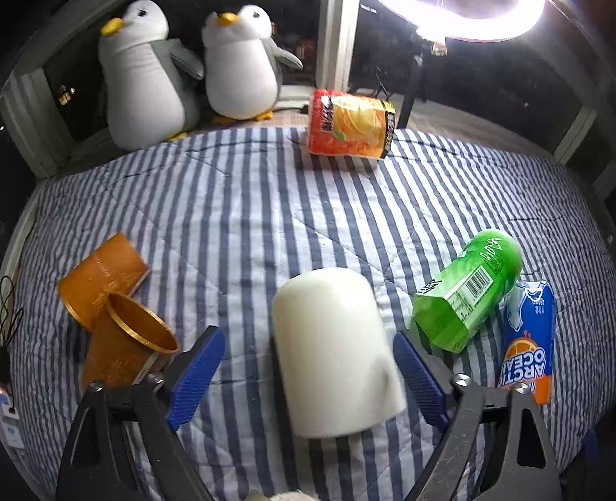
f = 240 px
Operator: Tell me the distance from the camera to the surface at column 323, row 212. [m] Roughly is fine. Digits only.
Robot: 0.24
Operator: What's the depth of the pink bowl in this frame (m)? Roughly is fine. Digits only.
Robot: not found
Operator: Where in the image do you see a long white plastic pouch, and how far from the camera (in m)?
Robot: not in this picture
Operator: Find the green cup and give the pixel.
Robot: column 468, row 295
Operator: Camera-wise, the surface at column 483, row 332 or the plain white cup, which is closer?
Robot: plain white cup
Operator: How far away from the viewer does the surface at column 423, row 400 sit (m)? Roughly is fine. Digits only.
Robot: 0.07
